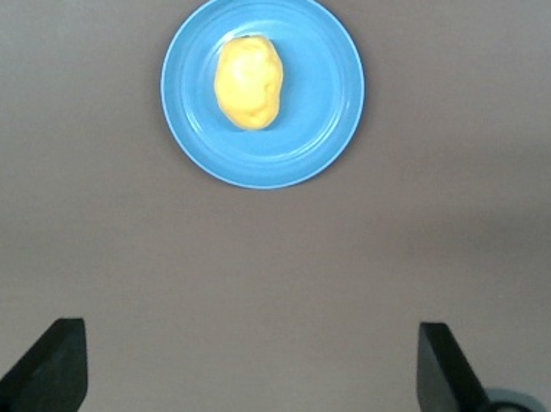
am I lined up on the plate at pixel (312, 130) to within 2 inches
Yes.
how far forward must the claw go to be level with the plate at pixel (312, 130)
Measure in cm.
41.7
